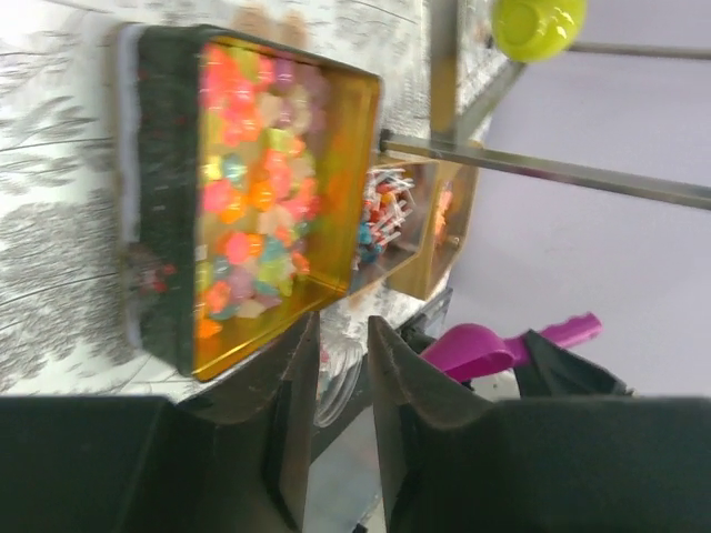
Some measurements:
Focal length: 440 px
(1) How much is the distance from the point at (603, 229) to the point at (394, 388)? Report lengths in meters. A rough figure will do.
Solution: 0.92 m.
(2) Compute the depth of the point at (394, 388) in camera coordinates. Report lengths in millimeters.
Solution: 86 mm.
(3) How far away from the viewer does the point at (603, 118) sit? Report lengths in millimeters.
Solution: 815 mm.
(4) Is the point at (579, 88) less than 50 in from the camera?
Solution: Yes.
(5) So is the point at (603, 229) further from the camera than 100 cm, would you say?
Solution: No.
